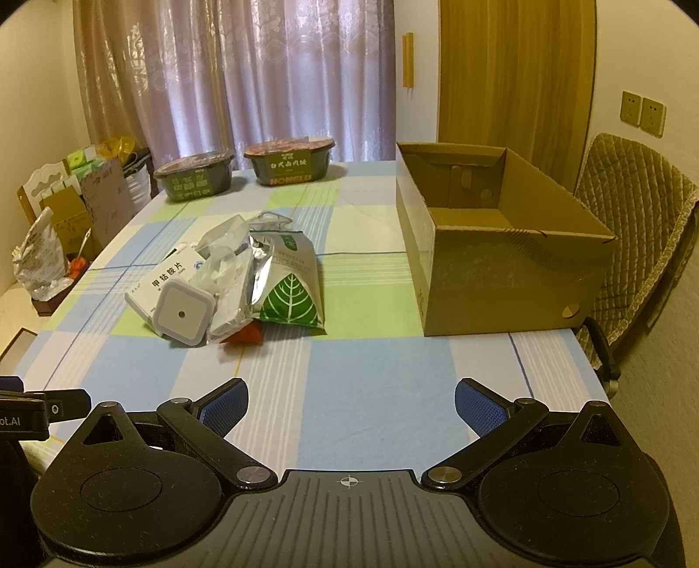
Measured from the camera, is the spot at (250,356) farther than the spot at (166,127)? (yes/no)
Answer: No
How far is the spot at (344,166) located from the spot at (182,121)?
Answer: ~46.9 in
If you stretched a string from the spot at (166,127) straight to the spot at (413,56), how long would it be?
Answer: ~51.8 in
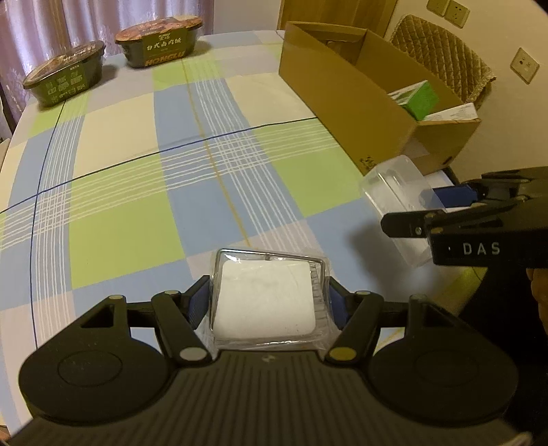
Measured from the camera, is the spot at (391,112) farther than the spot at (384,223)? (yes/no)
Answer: Yes
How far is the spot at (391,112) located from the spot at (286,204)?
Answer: ~6.8 in
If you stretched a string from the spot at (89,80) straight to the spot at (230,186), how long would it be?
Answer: ~17.3 in
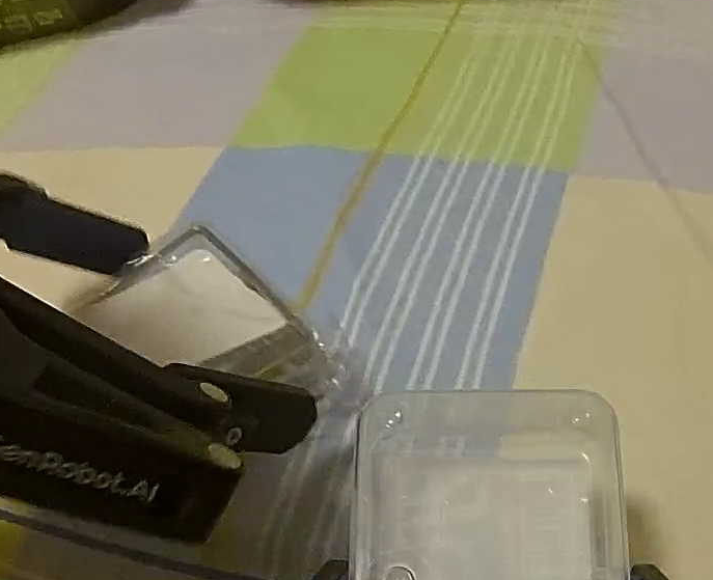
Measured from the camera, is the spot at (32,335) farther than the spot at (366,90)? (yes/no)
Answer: No
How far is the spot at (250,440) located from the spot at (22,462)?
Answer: ~2.8 in
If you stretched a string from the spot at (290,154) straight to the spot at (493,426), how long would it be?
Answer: ~7.9 in
